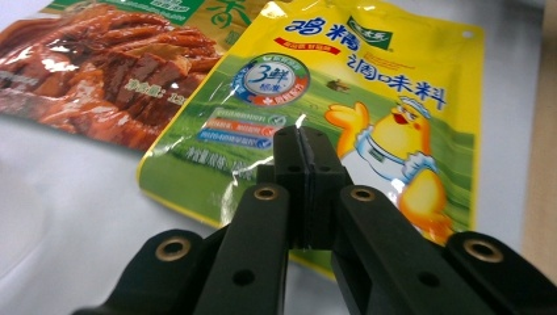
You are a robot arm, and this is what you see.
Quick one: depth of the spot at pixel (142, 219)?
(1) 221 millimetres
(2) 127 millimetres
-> (2) 127 millimetres
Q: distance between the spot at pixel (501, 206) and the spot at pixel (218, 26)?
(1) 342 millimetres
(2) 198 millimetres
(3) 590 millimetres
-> (2) 198 millimetres
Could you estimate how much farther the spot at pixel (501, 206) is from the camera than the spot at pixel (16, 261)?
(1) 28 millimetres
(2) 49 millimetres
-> (1) 28 millimetres
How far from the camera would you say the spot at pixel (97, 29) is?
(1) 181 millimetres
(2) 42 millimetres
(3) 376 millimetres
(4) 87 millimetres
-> (1) 181 millimetres
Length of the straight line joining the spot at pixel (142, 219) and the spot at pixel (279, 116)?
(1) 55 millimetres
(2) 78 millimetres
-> (2) 78 millimetres
